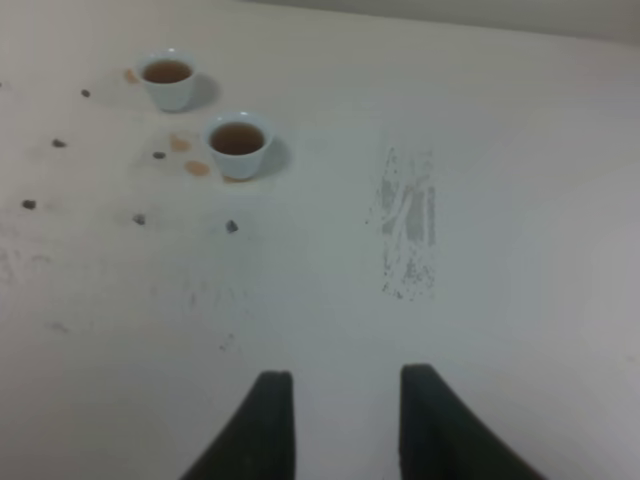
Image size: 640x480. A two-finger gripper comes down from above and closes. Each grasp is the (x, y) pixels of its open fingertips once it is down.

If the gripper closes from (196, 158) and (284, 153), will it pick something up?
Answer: Yes

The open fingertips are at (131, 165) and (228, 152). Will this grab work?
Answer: No

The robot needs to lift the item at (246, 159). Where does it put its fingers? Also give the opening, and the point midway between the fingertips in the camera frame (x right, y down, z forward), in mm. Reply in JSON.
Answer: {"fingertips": [[193, 160], [287, 151]], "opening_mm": 83, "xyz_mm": [-71, -60, 448]}

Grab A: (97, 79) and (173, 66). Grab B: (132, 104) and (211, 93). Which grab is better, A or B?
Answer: B

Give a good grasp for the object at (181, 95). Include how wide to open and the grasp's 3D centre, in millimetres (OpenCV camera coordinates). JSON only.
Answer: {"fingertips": [[130, 97], [211, 84]], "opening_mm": 79, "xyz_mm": [-149, -132, 503]}

